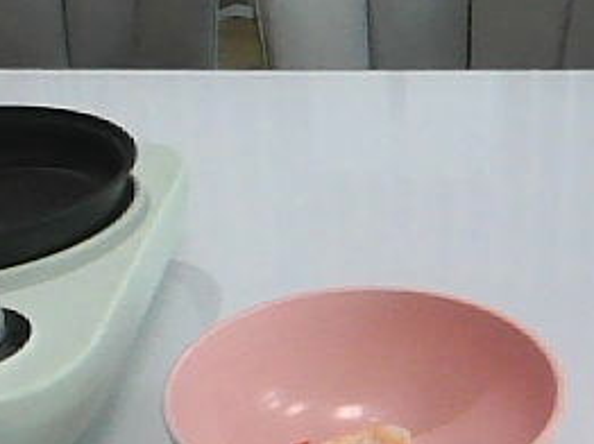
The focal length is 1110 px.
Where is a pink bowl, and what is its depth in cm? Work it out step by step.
Position in the image: (318, 365)
Edge pixels: (170, 431), (541, 344)
Span in the image = √((541 − 170)² + (431 − 344)²) = 381 px
Actual span ≈ 13.1 cm
Depth = focal length × actual span ÷ span in the image = 1110 × 13.1 ÷ 381 = 38.2 cm
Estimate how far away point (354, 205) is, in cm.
65.6
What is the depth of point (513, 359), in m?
0.398
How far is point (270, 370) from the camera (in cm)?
40.9
